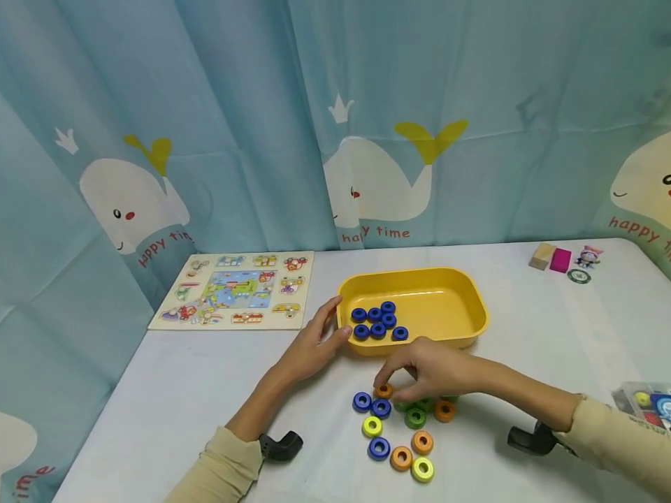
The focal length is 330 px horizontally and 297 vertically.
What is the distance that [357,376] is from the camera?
536mm

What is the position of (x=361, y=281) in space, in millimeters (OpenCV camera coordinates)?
(49, 63, 618)

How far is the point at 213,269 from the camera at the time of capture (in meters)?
0.764

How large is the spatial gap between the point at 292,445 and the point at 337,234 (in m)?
0.437

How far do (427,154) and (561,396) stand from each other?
1.432 feet

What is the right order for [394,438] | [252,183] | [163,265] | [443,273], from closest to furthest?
[394,438] → [443,273] → [252,183] → [163,265]

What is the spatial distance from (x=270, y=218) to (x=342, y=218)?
0.521 ft

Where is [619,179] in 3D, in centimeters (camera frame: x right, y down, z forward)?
(55.8, -15.7, 63.0)

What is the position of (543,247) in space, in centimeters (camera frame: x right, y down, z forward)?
(42.7, -0.9, 66.5)

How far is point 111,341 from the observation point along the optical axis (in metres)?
0.544

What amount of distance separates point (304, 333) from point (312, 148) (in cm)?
36.1

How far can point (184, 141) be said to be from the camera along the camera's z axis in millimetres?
600

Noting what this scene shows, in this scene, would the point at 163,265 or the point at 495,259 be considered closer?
the point at 495,259

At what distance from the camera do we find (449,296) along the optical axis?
1.934 feet

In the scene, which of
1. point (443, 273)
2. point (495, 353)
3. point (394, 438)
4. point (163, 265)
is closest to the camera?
point (394, 438)

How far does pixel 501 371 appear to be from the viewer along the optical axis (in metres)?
0.384

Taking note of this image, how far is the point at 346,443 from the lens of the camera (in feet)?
1.512

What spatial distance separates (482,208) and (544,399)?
43.1cm

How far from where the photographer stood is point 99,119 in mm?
582

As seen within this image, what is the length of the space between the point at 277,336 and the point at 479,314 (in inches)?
14.23

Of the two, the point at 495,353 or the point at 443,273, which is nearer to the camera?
the point at 495,353

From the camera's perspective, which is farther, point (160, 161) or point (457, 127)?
point (160, 161)

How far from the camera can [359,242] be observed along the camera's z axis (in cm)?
75.5
